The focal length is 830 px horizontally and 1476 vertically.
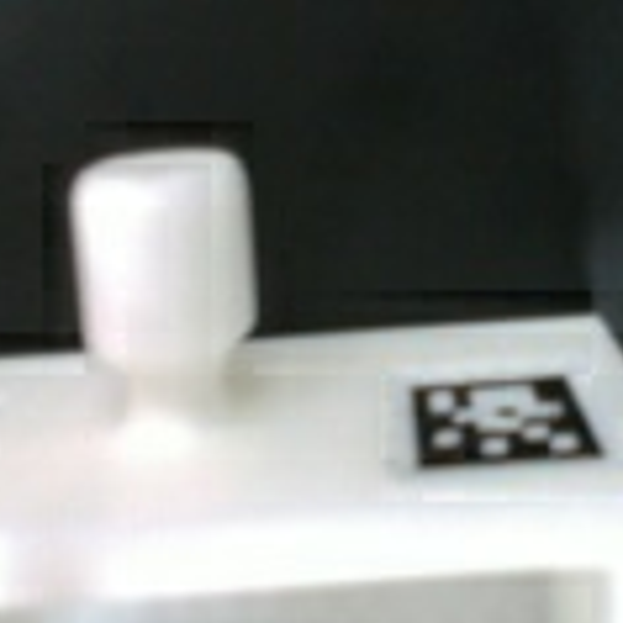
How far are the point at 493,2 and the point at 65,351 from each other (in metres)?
0.07

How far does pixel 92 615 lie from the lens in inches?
5.04

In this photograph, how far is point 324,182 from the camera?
11.8 cm

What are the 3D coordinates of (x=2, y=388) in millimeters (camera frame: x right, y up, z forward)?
(-41, -6, 116)

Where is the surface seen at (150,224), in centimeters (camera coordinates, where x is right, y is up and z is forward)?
(-1.7, 0.5, 8.9)

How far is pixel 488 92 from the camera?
114 mm

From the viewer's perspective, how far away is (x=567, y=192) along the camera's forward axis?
115 mm

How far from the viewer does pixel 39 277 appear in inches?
4.85

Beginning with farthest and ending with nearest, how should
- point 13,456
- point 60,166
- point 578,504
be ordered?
point 60,166, point 13,456, point 578,504

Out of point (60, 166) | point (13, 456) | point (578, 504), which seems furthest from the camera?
point (60, 166)

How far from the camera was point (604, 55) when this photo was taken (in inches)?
4.39

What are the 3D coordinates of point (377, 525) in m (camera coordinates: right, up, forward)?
(0.006, -0.011, 0.079)

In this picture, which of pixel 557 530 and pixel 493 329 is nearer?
pixel 557 530

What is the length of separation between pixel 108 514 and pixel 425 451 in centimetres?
3.3

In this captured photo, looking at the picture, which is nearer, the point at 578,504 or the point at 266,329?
the point at 578,504

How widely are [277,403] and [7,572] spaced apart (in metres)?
0.03

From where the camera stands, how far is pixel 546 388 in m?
0.10

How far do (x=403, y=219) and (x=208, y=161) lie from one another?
3.4 centimetres

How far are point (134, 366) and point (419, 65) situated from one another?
0.05m

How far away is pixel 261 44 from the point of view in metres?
0.12

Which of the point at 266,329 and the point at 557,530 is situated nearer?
the point at 557,530

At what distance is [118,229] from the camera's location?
8.9 cm
